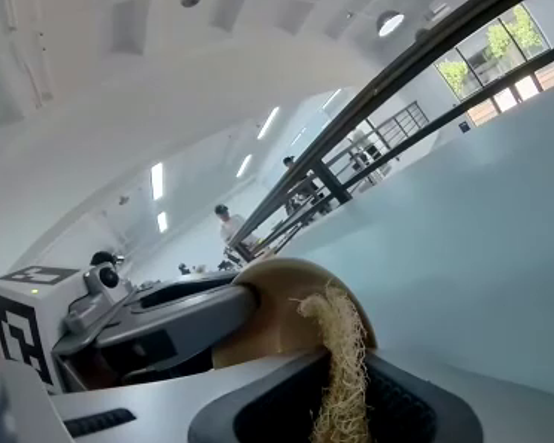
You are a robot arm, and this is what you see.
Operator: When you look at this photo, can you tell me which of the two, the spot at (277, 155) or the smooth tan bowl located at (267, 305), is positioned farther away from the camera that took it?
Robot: Farther: the spot at (277, 155)
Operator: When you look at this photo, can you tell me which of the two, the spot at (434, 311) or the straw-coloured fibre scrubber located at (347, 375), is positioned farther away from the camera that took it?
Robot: Farther: the spot at (434, 311)
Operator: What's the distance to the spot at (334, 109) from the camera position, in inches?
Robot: Approximately 215.5 inches.
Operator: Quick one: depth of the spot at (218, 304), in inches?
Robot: 5.0 inches or so.
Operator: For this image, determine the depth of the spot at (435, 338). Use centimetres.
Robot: It's roughly 10.7 centimetres from the lens.
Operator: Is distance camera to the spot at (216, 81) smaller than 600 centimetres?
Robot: yes
